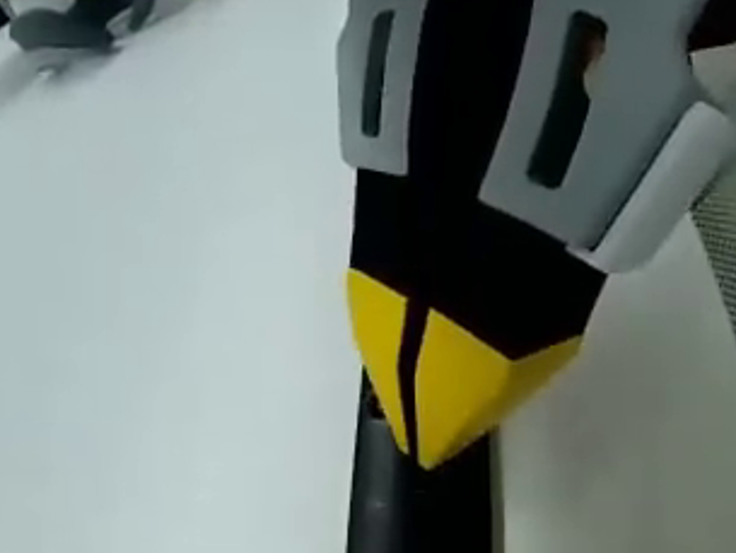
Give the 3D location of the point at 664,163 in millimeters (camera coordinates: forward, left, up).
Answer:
(64, -42, 18)

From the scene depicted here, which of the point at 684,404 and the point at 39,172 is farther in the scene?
the point at 39,172

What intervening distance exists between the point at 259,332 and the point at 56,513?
10.0 cm

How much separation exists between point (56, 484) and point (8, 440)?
0.121ft

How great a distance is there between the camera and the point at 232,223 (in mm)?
223

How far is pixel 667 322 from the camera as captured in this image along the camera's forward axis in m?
0.169

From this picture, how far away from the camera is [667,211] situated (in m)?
0.069

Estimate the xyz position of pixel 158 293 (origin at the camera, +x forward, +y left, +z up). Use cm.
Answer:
(20.1, 8.7, -0.4)

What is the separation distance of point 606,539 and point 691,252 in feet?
0.445

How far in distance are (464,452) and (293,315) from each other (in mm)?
83

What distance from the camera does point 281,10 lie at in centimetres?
43.2

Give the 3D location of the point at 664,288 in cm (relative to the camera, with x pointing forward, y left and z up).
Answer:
(18.0, -11.7, 0.0)

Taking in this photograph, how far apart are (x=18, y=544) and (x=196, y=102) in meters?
0.273

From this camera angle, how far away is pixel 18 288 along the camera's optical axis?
0.217 meters

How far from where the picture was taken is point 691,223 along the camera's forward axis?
0.205m

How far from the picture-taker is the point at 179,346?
181 millimetres

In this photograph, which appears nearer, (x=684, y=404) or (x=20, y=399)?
(x=684, y=404)

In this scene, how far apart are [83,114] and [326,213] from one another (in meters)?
0.257

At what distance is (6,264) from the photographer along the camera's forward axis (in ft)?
0.761

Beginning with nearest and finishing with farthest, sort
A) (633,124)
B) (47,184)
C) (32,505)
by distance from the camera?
1. (633,124)
2. (32,505)
3. (47,184)

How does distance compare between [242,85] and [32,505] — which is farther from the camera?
[242,85]

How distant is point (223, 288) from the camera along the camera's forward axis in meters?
0.198

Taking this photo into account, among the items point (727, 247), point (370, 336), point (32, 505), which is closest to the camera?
point (370, 336)
